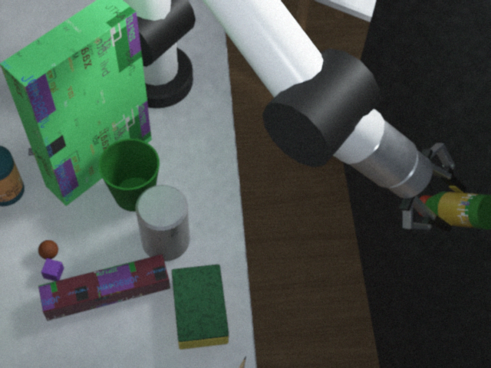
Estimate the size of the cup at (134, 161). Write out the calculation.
Real size ≈ 9.3 cm
Endpoints: (110, 192), (148, 144)
Size in pixels = √((148 - 110)² + (192 - 144)²) = 61 px
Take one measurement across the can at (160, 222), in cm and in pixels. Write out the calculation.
Real size ≈ 7.0 cm
Endpoints: (138, 224), (188, 221)
Size in pixels = √((188 - 138)² + (224 - 221)²) = 50 px
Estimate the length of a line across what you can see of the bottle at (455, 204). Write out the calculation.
Real size ≈ 4.2 cm
Endpoints: (454, 225), (456, 193)
Size in pixels = √((456 - 454)² + (225 - 193)²) = 32 px
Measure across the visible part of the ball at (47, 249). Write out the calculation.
Real size ≈ 2.9 cm
Endpoints: (37, 249), (57, 249)
Size in pixels = 57 - 37 = 20 px
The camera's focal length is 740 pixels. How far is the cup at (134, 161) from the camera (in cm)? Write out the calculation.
Distance = focal length × real size / size in pixels = 740 × 9.3 / 61 = 112.8 cm
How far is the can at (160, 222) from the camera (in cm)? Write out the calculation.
Distance = focal length × real size / size in pixels = 740 × 7.0 / 50 = 103.6 cm
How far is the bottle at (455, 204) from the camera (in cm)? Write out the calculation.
Distance = focal length × real size / size in pixels = 740 × 4.2 / 32 = 97.1 cm
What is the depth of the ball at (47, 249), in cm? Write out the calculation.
Distance = focal length × real size / size in pixels = 740 × 2.9 / 20 = 107.3 cm
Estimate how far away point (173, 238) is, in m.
1.06
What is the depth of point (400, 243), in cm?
157.5
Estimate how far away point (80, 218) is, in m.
1.16
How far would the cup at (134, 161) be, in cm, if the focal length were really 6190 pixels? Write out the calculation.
Distance = focal length × real size / size in pixels = 6190 × 9.3 / 61 = 943.7 cm
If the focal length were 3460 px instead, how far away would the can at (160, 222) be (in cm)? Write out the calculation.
Distance = focal length × real size / size in pixels = 3460 × 7.0 / 50 = 484.4 cm
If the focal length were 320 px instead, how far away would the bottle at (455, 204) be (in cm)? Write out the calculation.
Distance = focal length × real size / size in pixels = 320 × 4.2 / 32 = 42.0 cm
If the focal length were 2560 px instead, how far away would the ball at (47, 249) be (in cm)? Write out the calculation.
Distance = focal length × real size / size in pixels = 2560 × 2.9 / 20 = 371.2 cm
